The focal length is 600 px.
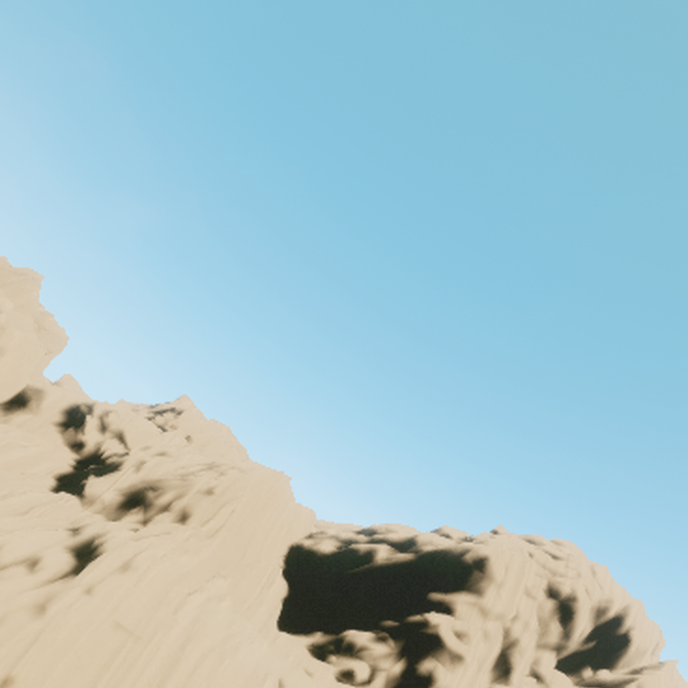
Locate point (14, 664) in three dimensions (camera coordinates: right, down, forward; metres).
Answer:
(-12.11, 11.94, 21.44)

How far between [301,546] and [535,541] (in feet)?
61.2

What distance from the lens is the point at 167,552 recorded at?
95.9ft

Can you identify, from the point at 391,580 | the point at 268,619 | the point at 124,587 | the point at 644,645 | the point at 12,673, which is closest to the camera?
the point at 12,673

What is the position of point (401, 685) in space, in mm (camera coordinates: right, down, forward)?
(3475, 21062, 33687)

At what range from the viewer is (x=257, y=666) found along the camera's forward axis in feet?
88.1

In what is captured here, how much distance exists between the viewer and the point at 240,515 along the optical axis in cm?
3687

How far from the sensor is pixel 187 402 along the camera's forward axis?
216 feet

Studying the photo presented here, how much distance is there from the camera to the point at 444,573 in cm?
3835

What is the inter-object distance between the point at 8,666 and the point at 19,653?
20.8 inches

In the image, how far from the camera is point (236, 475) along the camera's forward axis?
3943 cm

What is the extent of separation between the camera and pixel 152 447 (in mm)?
43777

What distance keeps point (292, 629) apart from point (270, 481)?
992cm

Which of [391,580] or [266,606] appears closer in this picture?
[266,606]

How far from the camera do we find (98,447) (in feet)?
148

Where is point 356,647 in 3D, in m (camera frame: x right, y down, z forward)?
(0.74, 18.79, 34.26)

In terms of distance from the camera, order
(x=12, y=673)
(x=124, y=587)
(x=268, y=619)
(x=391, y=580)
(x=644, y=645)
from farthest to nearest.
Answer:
(x=644, y=645), (x=391, y=580), (x=268, y=619), (x=124, y=587), (x=12, y=673)

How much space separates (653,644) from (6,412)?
2094 inches

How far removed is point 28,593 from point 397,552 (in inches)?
954

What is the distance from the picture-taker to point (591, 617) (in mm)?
39759

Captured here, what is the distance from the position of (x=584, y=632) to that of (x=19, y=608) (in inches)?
1414

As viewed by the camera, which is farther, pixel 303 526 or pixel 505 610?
pixel 303 526
